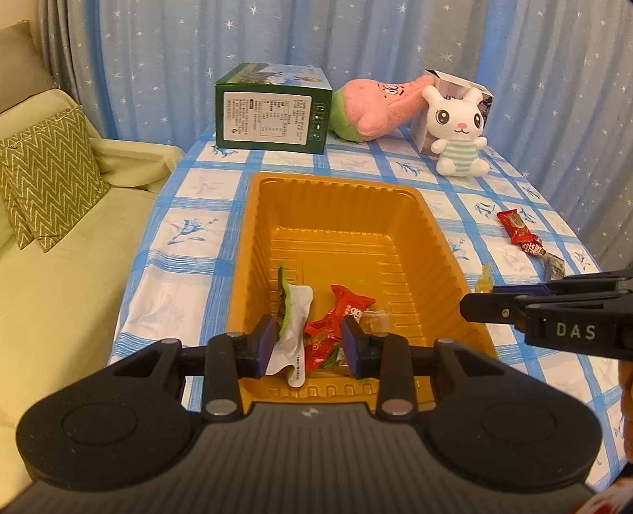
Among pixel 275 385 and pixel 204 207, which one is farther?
pixel 204 207

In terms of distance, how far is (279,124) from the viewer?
493mm

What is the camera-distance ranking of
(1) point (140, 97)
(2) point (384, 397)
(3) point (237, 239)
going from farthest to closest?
(1) point (140, 97) → (3) point (237, 239) → (2) point (384, 397)

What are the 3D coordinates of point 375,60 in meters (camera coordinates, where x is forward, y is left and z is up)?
(0.716, -0.172, 0.562)

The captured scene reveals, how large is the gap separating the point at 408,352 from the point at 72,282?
89.7 cm

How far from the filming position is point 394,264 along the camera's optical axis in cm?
36.5

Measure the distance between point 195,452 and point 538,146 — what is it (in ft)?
3.52

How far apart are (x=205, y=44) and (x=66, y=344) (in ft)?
3.11

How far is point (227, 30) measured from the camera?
0.67 meters

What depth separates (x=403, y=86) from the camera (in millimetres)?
554

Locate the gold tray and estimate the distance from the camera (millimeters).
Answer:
(434, 251), 311 millimeters

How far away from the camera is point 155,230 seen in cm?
34.3

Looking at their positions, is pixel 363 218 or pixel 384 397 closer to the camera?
pixel 384 397

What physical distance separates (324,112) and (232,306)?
1.313 ft

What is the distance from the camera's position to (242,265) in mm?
245

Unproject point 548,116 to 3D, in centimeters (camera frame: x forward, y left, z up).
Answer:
(64.3, -72.3, 42.5)

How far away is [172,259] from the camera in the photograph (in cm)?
31.8

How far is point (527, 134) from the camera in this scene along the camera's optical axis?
70.4 cm
